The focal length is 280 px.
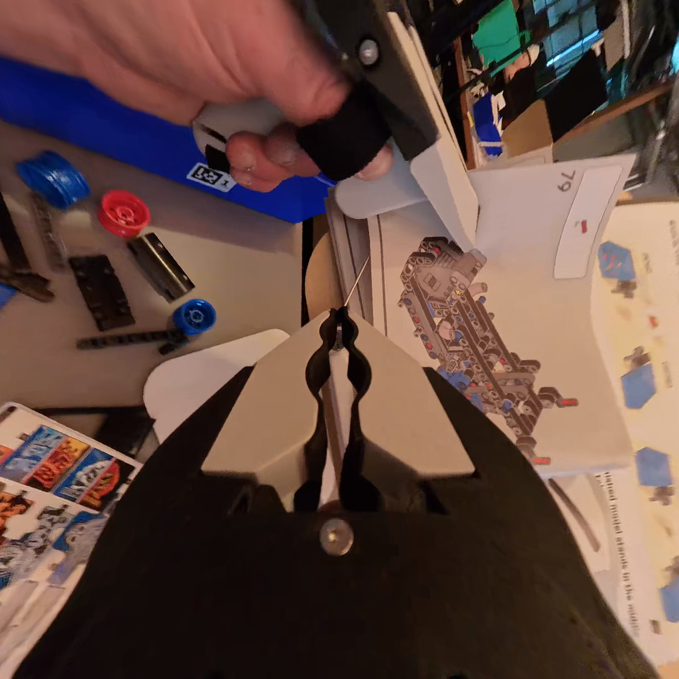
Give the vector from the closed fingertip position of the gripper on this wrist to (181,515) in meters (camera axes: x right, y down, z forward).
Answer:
(-0.031, 0.049, -0.097)

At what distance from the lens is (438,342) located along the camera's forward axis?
0.503 ft

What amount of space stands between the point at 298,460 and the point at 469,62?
2626 mm

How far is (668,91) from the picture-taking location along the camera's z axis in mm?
4836

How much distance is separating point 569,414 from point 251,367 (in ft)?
0.526

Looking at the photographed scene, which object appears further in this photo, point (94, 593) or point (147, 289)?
point (147, 289)

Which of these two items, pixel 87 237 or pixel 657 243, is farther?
pixel 87 237

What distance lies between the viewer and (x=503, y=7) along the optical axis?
2.000 meters

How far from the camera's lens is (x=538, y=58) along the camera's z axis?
426.8cm

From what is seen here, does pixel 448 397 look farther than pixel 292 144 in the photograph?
No

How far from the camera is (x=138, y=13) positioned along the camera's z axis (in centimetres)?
9.3

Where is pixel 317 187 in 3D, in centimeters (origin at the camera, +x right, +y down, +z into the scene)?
(-2.3, -15.9, 29.8)

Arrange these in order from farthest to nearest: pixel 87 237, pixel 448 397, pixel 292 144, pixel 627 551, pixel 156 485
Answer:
pixel 87 237, pixel 627 551, pixel 292 144, pixel 448 397, pixel 156 485

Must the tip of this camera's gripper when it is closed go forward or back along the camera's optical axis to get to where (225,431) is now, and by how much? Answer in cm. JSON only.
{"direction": "back", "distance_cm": 8.0}

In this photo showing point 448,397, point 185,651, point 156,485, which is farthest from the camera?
point 448,397

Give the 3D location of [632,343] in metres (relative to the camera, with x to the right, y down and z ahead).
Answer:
(0.187, 0.003, 0.182)

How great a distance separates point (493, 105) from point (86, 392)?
2.352 m

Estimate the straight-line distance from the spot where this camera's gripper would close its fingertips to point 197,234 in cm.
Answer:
21.7

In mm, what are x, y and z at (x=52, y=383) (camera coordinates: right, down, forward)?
(-197, 30, 195)

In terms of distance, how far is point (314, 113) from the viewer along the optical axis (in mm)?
107

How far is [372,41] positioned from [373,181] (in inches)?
2.03

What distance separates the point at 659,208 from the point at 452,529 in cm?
26.7

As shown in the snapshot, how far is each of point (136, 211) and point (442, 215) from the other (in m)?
0.243

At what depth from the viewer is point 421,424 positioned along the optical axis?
7.5 centimetres

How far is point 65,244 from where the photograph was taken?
210 mm

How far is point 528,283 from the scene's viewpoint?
155 mm

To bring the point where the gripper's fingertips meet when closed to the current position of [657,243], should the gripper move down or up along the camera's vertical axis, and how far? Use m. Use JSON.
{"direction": "up", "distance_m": 0.049}
